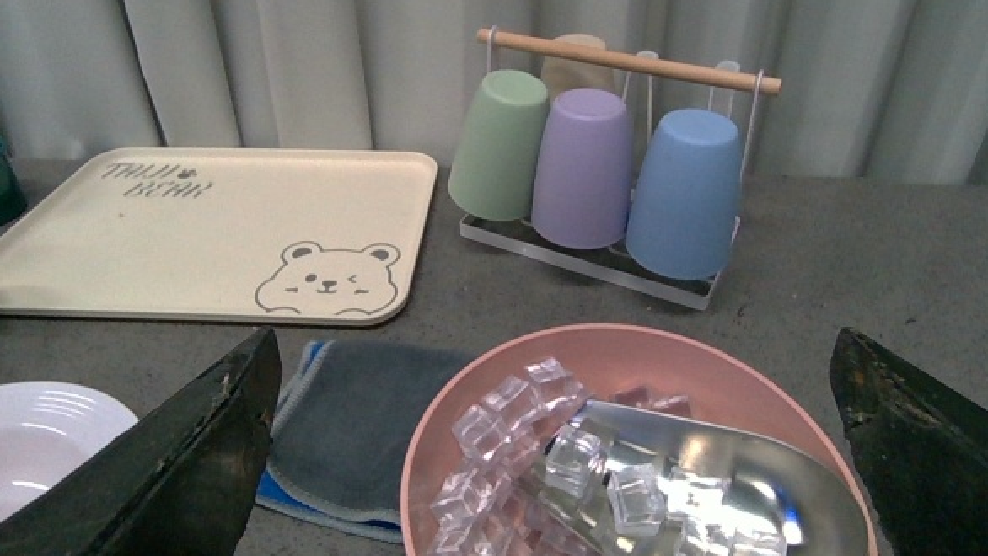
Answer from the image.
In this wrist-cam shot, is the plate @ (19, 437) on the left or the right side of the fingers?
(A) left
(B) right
A
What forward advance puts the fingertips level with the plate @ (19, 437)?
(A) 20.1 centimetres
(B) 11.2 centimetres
A
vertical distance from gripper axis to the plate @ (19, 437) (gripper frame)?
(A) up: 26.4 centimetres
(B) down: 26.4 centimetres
B
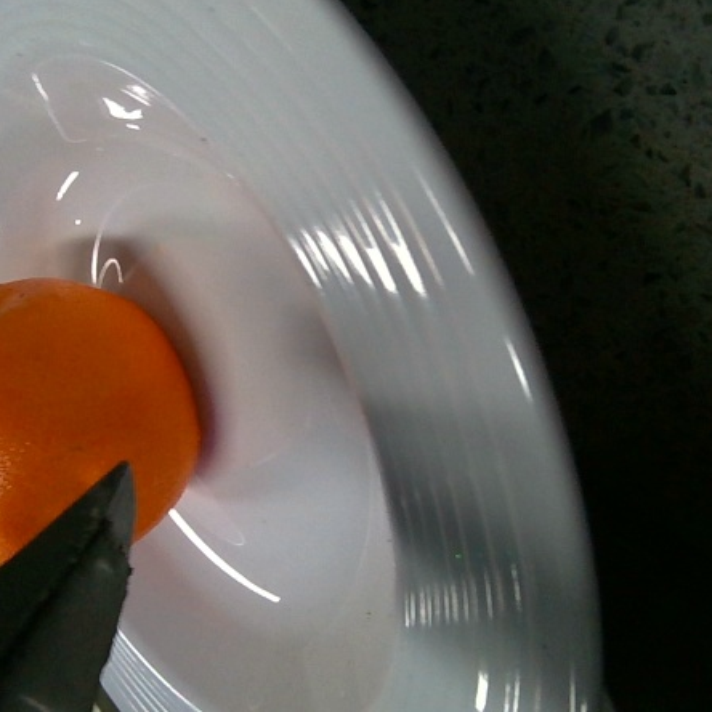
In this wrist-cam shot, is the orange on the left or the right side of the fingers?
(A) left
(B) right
A
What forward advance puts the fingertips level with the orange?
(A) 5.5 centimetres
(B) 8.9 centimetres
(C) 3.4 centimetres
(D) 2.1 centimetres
C
